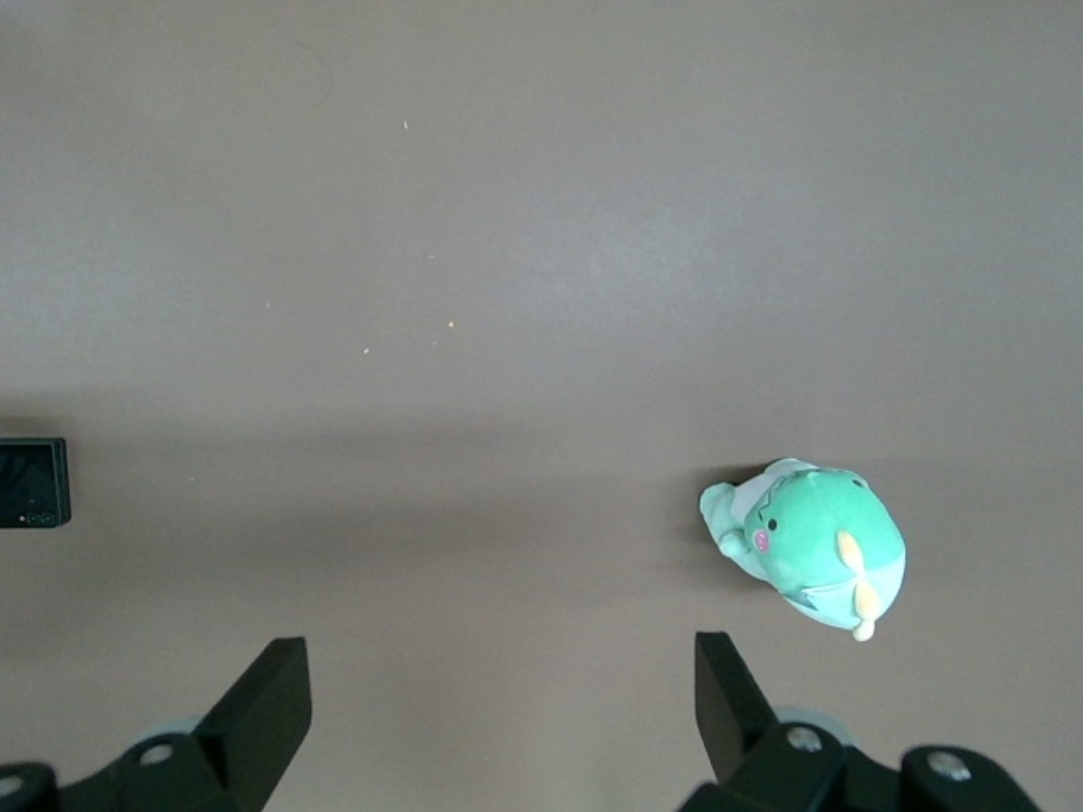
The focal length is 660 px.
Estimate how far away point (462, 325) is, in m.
0.60
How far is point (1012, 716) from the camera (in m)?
0.65
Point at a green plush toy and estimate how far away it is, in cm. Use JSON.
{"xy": [806, 528], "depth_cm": 44.5}
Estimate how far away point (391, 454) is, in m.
0.61
